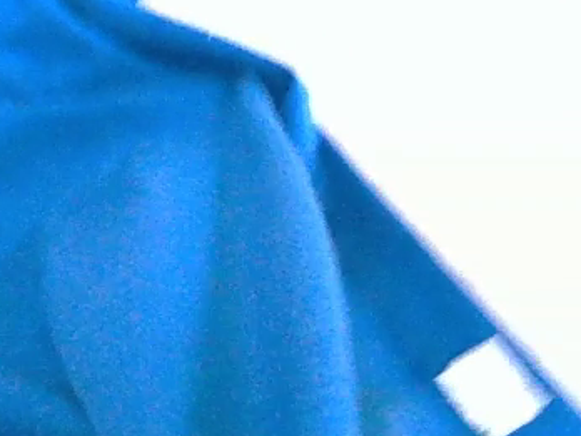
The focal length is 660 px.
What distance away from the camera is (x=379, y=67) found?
1.097 feet

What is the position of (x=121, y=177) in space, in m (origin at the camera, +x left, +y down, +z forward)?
(0.069, -0.016, 0.264)

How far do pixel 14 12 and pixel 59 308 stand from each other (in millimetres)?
178

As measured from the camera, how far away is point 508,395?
10.11 inches

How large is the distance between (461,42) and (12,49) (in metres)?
0.22

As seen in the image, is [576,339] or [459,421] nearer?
[459,421]

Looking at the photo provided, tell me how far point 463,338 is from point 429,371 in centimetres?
2.1

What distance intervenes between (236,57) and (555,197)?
0.15 meters

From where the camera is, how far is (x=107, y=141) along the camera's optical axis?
28.1 centimetres

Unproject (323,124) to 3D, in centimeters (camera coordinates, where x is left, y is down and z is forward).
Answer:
(-1.5, -4.3, 31.5)

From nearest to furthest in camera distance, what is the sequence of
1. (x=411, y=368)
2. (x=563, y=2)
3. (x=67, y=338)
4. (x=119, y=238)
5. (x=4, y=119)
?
(x=67, y=338), (x=119, y=238), (x=411, y=368), (x=4, y=119), (x=563, y=2)

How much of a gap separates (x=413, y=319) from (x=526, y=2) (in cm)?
19.1

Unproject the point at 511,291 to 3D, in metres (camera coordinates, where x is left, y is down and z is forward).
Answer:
(-0.092, 0.031, 0.281)

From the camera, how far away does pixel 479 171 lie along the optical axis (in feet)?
1.01

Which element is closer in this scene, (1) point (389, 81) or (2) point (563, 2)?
(1) point (389, 81)

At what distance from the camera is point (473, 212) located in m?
0.30

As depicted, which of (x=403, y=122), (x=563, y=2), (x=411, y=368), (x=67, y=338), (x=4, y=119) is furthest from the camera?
(x=563, y=2)

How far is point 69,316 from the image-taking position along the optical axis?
8.42 inches

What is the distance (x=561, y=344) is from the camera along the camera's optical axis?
27.1cm

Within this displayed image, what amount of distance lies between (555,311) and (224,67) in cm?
17.5

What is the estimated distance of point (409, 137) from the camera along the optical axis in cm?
31.5

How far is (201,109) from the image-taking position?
0.941 ft

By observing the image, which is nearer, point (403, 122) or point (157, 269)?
point (157, 269)
